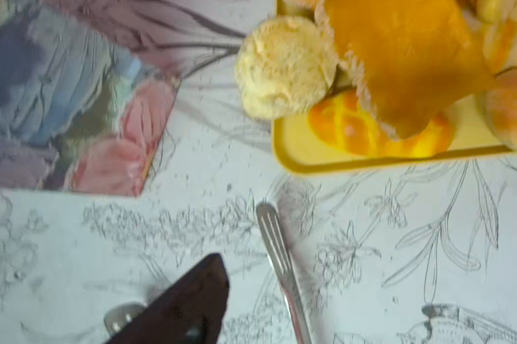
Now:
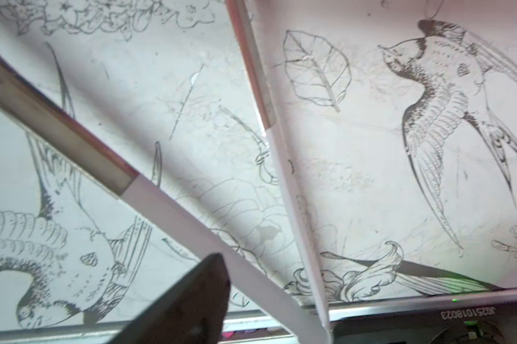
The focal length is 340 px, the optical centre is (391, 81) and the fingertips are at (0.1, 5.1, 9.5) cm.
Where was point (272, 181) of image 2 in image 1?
out of view
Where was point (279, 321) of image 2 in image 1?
out of view
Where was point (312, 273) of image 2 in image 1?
out of view
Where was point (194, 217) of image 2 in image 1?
out of view
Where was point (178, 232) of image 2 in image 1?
out of view
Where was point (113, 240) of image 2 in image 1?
out of view
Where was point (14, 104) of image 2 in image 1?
out of view
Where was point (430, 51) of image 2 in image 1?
[436, 331]
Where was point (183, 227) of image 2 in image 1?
out of view
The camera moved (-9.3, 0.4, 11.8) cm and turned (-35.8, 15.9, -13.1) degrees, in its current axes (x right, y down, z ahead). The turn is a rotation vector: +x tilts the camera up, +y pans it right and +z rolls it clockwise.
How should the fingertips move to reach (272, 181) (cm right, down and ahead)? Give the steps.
In image 1: out of view, so can't triangulate
Depth by eye ≈ 20.1 cm
Right of the camera ≈ -7.0 cm
Down from the camera ≈ 5.6 cm
Offset = (right, down, depth) - fingertips = (-7.0, 5.6, 20.1) - (0.1, 5.1, 9.5) = (-7.1, 0.5, 10.6) cm
Between the fingers? no
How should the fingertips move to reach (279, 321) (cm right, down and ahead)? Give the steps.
In image 1: out of view, so can't triangulate
Depth by eye ≈ 20.1 cm
Right of the camera ≈ -6.6 cm
Down from the camera ≈ 13.3 cm
Offset = (right, down, depth) - fingertips = (-6.6, 13.3, 20.1) - (0.1, 5.1, 9.5) = (-6.7, 8.2, 10.6) cm
Between the fingers? no
